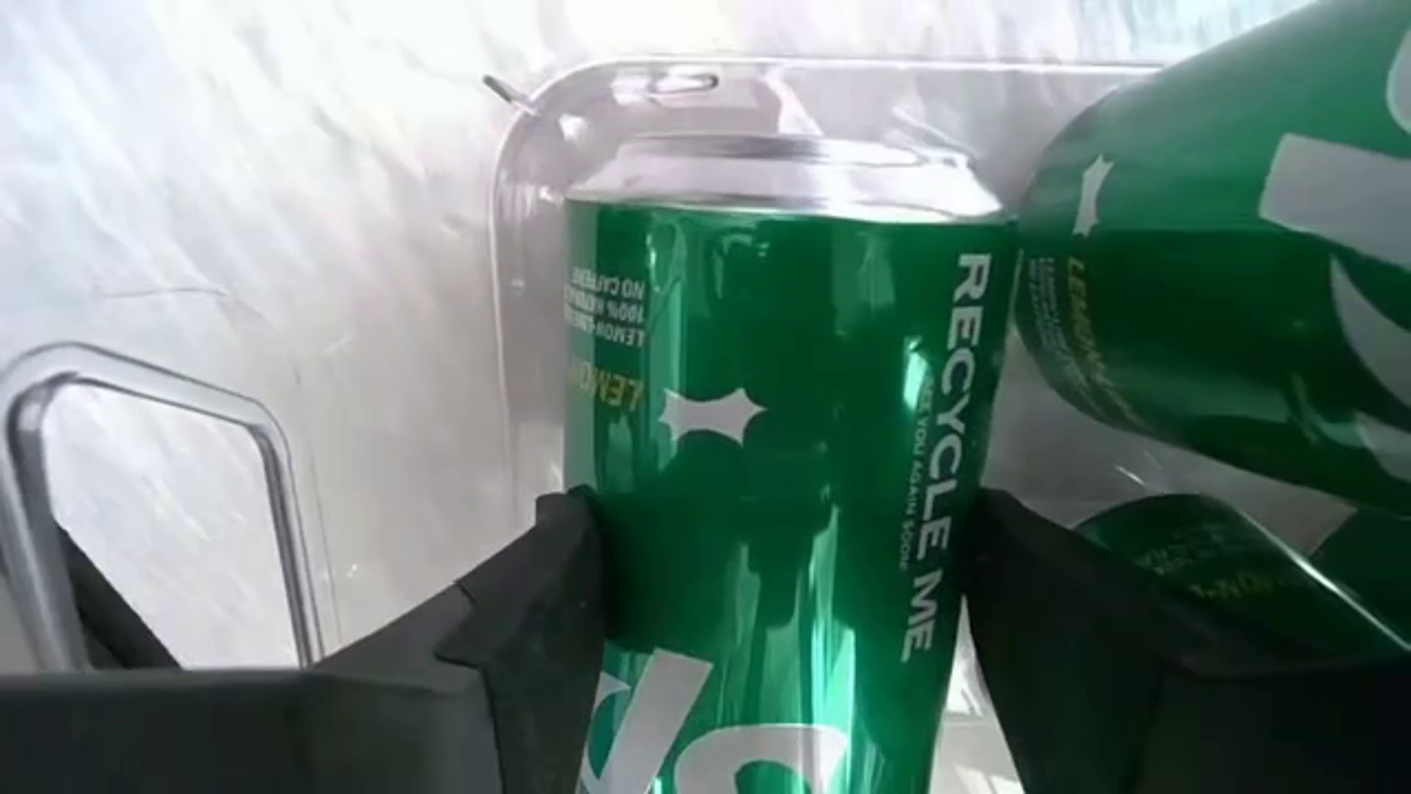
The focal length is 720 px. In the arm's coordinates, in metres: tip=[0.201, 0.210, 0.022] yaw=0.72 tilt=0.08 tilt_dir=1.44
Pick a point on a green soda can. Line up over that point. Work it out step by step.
Green soda can: pixel (785, 318)
Where the gripper would land: (788, 520)
Error right in the picture ≈ -0.004 m
Error up in the picture ≈ 0.034 m
Picture right, in the arm's axes = (cos(yaw), sin(yaw)) = (cos(0.72), sin(0.72)) = (0.752, 0.659)
Picture up, in the arm's axes = (-sin(yaw), cos(yaw)) = (-0.659, 0.752)
Move = error right × picture right + error up × picture up = -0.004 × (0.752, 0.659) + 0.034 × (-0.659, 0.752) = (-0.025, 0.023) m
New position = tip + move = (0.201, 0.210) + (-0.025, 0.023) = (0.176, 0.233) m
Length of the move = √((-0.025)² + 0.023²) = 0.034 m
Lined up before the move (within 0.02 m)? 0.034 ≥ 0.02, so no
